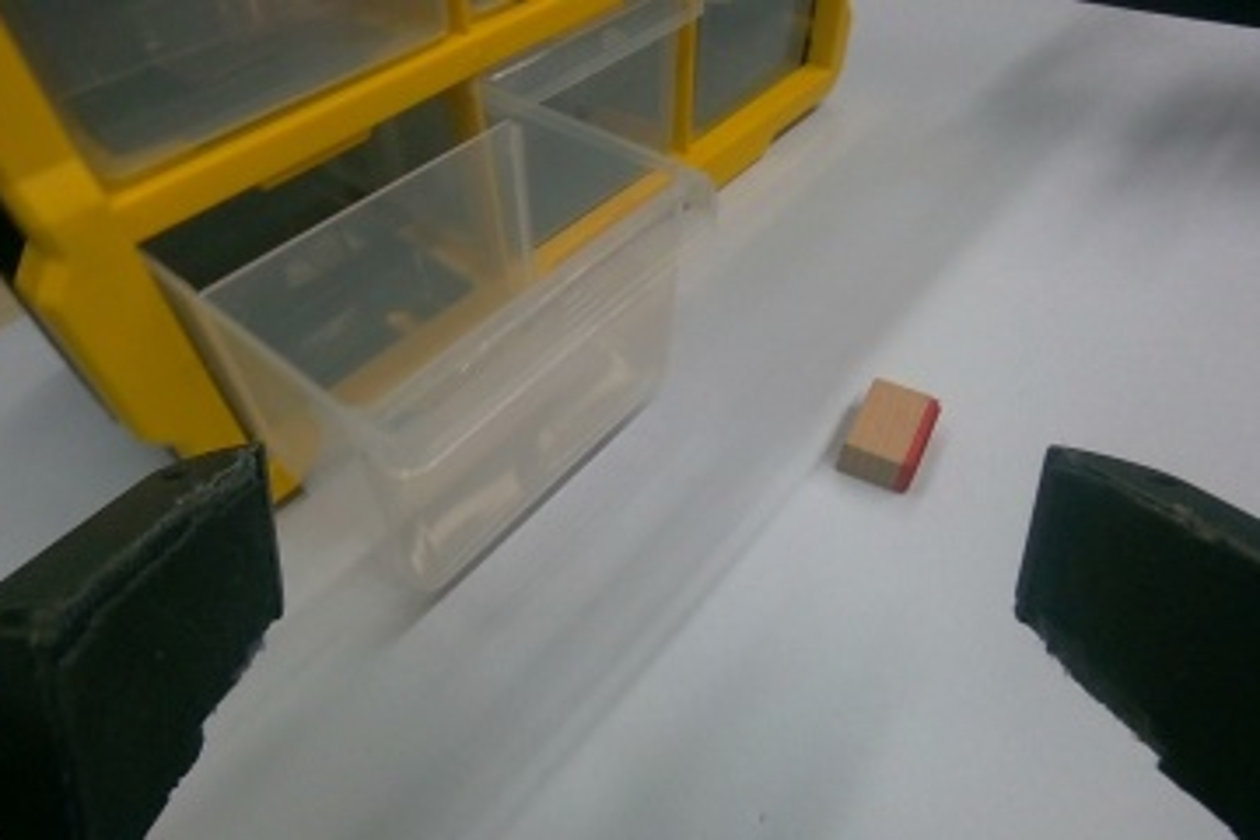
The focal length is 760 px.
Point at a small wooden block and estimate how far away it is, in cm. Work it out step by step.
Pixel: (883, 449)
Edges: (856, 422), (921, 448)
Span in the image = √((921 − 856)² + (448 − 422)²) = 70 px
Real span ≈ 2.3 cm
Depth = focal length × real span ÷ span in the image = 760 × 2.3 ÷ 70 = 25.0 cm
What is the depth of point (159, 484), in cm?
7.5
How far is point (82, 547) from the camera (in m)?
0.064
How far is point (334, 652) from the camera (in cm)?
23.2
